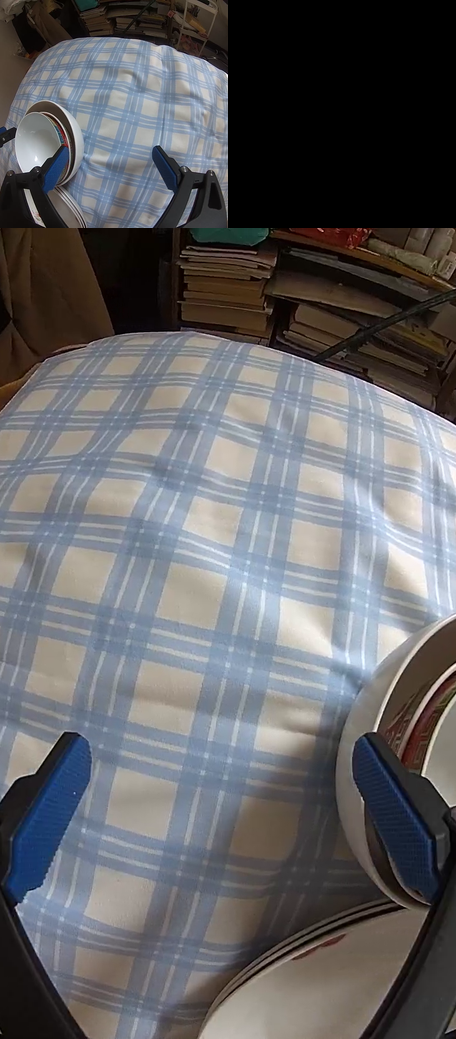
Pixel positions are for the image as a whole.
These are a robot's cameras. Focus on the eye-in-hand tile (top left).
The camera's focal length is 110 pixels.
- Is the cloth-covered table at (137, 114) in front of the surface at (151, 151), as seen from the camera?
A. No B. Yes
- A
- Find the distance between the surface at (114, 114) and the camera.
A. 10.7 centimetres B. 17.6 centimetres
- B
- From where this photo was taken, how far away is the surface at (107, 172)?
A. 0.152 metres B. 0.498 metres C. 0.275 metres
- A
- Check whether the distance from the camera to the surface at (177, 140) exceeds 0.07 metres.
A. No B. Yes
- B
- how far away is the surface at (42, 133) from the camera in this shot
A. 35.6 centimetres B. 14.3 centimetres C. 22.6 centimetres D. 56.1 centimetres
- B
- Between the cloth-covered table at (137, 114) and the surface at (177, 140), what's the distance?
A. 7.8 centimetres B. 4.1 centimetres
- A
